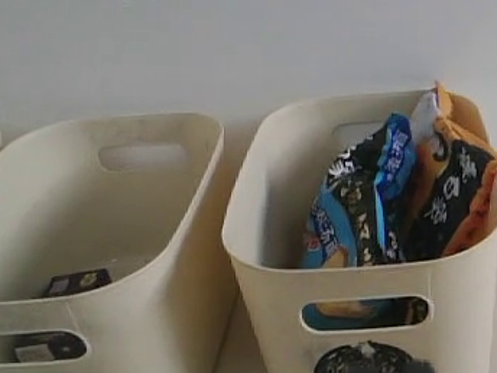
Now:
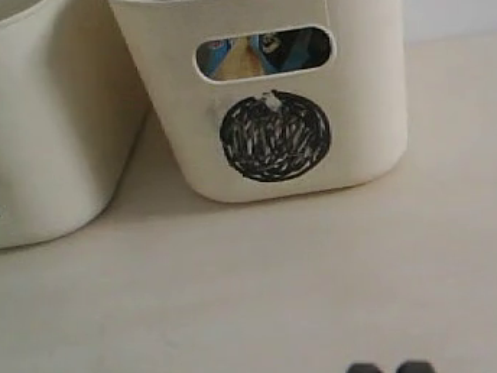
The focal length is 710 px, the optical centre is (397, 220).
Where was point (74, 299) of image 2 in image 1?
out of view
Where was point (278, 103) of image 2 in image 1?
[371, 351]
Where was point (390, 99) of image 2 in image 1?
[479, 342]
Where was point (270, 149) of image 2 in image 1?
out of view
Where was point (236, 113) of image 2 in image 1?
[331, 356]
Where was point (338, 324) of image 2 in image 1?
out of view
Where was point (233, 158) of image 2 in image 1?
out of view
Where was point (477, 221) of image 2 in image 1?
out of view
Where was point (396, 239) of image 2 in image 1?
out of view
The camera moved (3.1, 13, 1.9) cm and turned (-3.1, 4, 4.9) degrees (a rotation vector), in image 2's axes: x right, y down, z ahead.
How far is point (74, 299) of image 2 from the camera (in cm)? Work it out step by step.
In image 1: out of view, so can't triangulate
Depth by eye ≈ 42.3 cm
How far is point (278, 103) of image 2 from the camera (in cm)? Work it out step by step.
In image 1: (371, 351)
Lens distortion: small
Without the rotation = (371, 351) rotated by (3.1, -4, -4.9) degrees = (331, 316)
Parallax in y = 316 - 103 = 213 px
Pixels from centre = 316 - 220 = 96 px
Depth = (focal length * move down - pixels from centre * move ahead) / parallax = (710 * 13 - 96 * 1.9) / 213 = (9230 - 182.4) / 213 = 9047.6 / 213 = 42.5 cm
